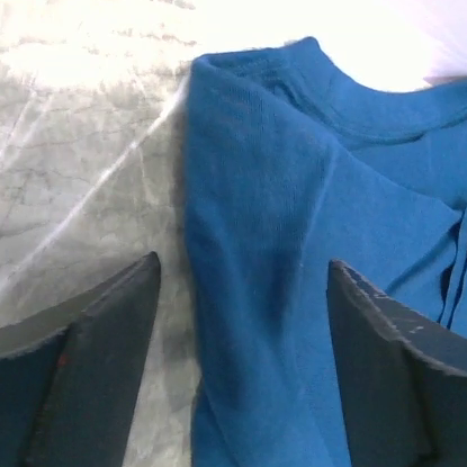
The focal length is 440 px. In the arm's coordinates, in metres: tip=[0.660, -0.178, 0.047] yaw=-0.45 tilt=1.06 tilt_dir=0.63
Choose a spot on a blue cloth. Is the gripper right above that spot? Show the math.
Blue cloth: at (312, 168)
Spot straight below the gripper: (227, 265)
Offset right in the image ≈ 0.036 m
Offset up in the image ≈ 0.036 m
Image right, in the arm's axes = (cos(yaw), sin(yaw)) = (cos(-0.45), sin(-0.45)) = (0.900, -0.435)
Image up, in the arm's axes = (-sin(yaw), cos(yaw)) = (0.435, 0.900)
Move = offset right * image right + offset up * image up = 0.036 * (0.900, -0.435) + 0.036 * (0.435, 0.900) = (0.048, 0.017) m
Target = tip + move = (0.660, -0.178) + (0.048, 0.017) = (0.708, -0.161) m
Distance to move = sqrt(0.048^2 + 0.017^2) = 0.051 m
Lined up (within 0.02 m)? 0.051 >= 0.02, so no
